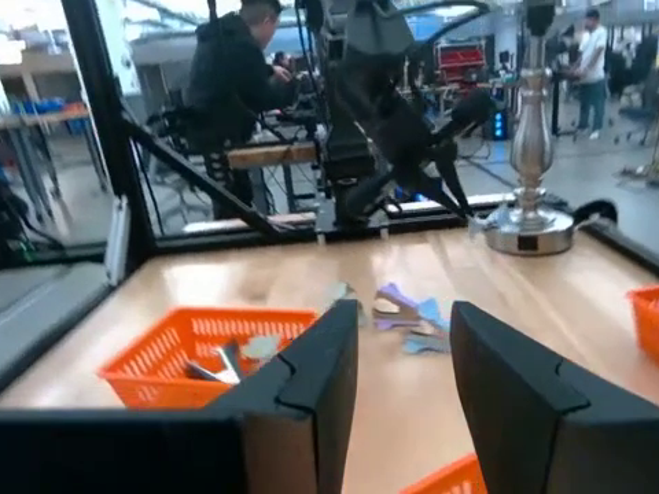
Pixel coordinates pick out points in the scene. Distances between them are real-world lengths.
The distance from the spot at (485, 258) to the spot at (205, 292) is 393 millimetres.
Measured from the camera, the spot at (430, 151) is 459 millimetres away.
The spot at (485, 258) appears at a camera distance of 619 millimetres.
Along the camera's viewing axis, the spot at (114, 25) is 749 millimetres out.
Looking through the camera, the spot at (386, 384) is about 391 millimetres away.
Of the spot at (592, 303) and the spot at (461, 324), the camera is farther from the spot at (592, 303).
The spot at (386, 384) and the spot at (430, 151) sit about 238 millimetres from each other.
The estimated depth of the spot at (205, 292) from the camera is 626 millimetres.
